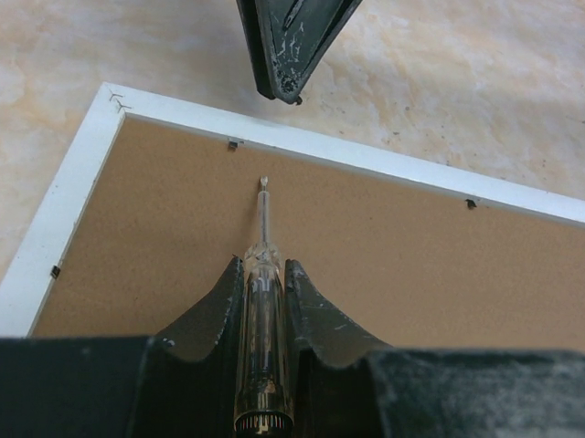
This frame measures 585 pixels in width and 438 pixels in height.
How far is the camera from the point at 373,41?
32.4 centimetres

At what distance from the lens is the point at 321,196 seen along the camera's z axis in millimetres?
211

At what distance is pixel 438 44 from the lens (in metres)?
0.346

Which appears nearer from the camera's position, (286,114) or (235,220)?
(235,220)

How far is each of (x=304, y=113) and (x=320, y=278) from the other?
0.413 ft

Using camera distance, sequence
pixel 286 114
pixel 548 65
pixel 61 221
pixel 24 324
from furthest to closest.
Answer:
pixel 548 65
pixel 286 114
pixel 61 221
pixel 24 324

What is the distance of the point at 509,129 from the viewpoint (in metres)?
0.312

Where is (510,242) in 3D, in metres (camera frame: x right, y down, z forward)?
(0.123, 0.013, 0.230)

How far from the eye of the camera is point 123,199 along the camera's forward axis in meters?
0.181

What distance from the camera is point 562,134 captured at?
1.069ft

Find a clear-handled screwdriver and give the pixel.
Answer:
(264, 301)

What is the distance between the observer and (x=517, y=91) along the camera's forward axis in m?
0.339

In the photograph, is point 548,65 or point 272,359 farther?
point 548,65

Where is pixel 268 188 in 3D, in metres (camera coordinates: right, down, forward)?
(-0.013, -0.016, 0.205)

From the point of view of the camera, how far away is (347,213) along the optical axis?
21.0 centimetres

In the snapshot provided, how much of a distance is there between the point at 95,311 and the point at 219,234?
0.063 m

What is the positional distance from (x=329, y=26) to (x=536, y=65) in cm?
26.4

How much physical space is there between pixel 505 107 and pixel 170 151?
10.63 inches
